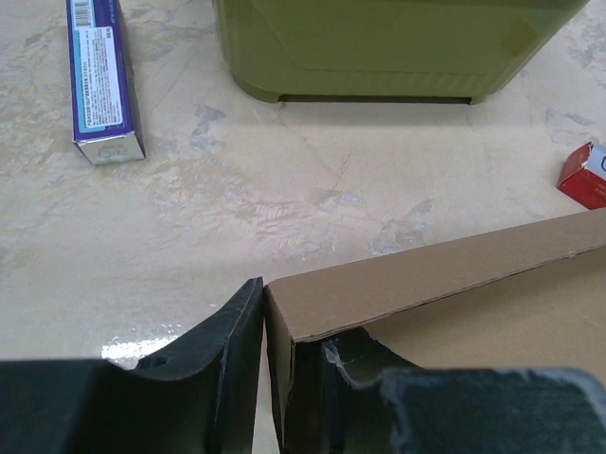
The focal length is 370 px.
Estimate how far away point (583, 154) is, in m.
0.399
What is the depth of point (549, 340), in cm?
17.0
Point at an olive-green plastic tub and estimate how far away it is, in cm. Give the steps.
Location: (459, 49)
Endpoints: (223, 51), (536, 51)
Size in pixels = 536 - 223 = 313 px
Physical size ≈ 31.2 cm
Distance = focal length * physical size / size in pixels = 370 * 31.2 / 313 = 36.9 cm
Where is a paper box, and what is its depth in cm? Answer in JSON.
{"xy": [507, 298], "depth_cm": 17.2}
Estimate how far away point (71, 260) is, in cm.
30.7
